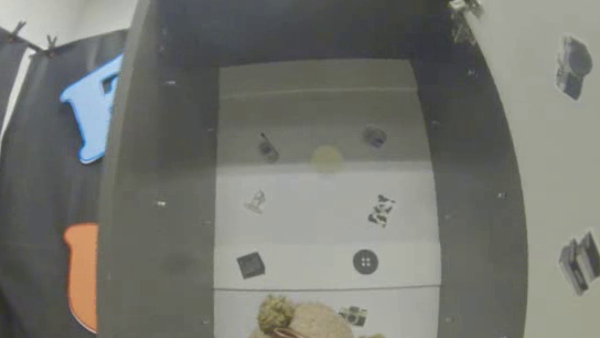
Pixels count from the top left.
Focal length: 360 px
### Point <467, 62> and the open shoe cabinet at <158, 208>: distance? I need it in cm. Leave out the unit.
38.9

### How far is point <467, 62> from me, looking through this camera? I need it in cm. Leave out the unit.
37.4

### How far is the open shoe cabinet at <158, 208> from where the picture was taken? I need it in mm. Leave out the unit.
338

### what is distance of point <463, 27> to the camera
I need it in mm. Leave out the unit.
352

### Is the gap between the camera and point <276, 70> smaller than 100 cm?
Yes

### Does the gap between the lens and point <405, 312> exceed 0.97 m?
No

